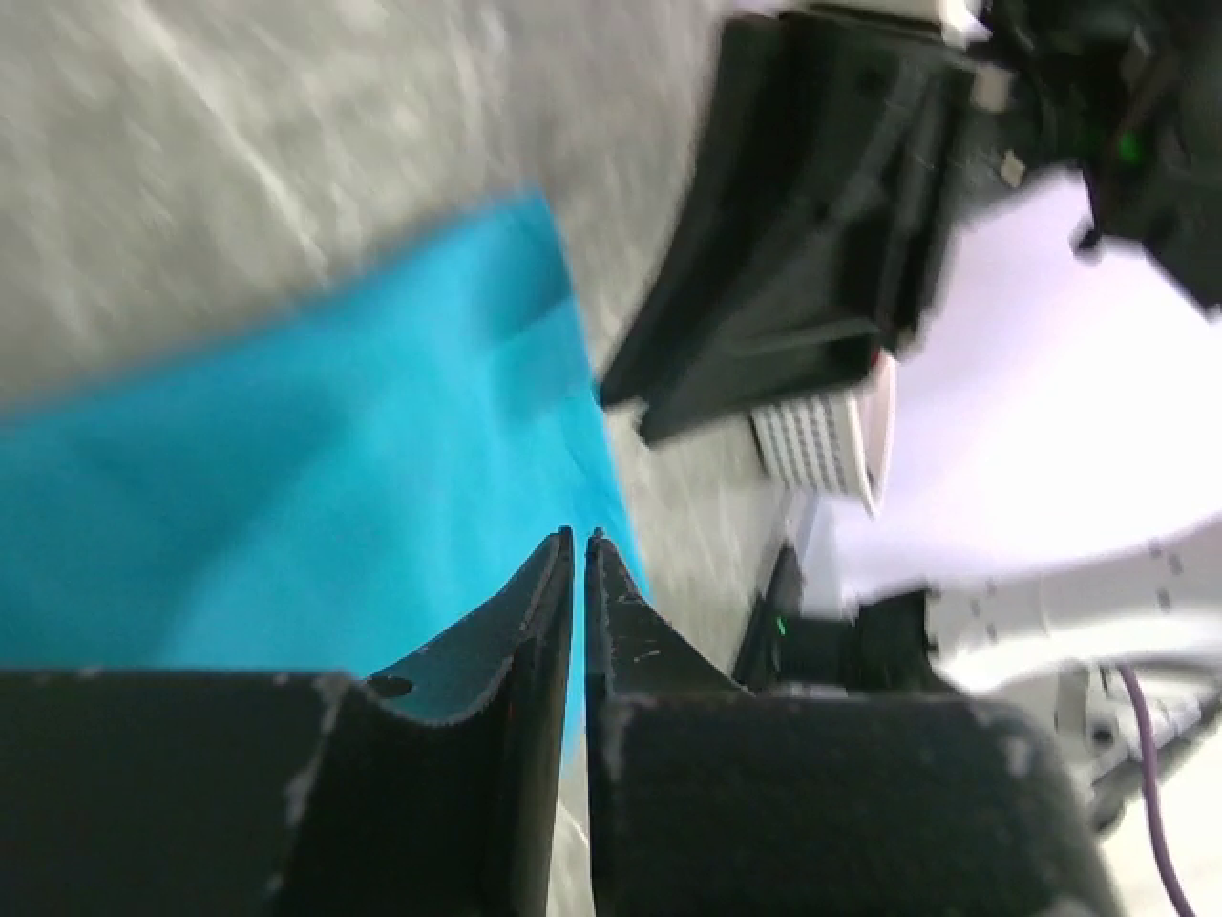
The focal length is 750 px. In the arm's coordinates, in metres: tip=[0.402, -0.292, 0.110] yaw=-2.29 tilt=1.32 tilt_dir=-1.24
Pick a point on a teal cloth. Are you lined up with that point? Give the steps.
Teal cloth: pixel (298, 495)
Going straight down, the gripper lands at: (297, 548)
Offset right in the image ~ 0.002 m
Offset up in the image ~ 0.013 m
Image right, in the arm's axes = (cos(yaw), sin(yaw)) = (cos(-2.29), sin(-2.29)) = (-0.659, -0.752)
Image up, in the arm's axes = (-sin(yaw), cos(yaw)) = (0.752, -0.659)
Move = offset right * image right + offset up * image up = 0.002 * (-0.659, -0.752) + 0.013 * (0.752, -0.659) = (0.008, -0.010) m
Goal = tip + move = (0.402, -0.292) + (0.008, -0.010) = (0.410, -0.302) m
Distance to move = sqrt(0.008**2 + (-0.010)**2) = 0.013 m
Lined up (within 0.02 m)? 0.013 < 0.02, so yes
